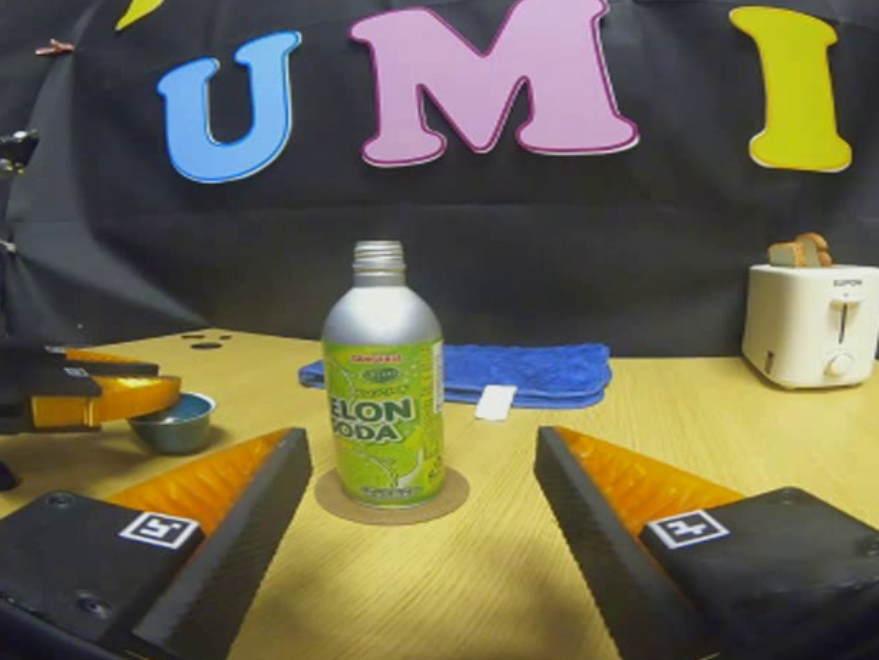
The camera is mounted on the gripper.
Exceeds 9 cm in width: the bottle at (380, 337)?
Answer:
Nope
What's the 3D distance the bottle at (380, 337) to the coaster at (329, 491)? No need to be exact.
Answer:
Around 13 cm
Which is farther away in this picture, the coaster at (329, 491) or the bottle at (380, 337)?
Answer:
The coaster
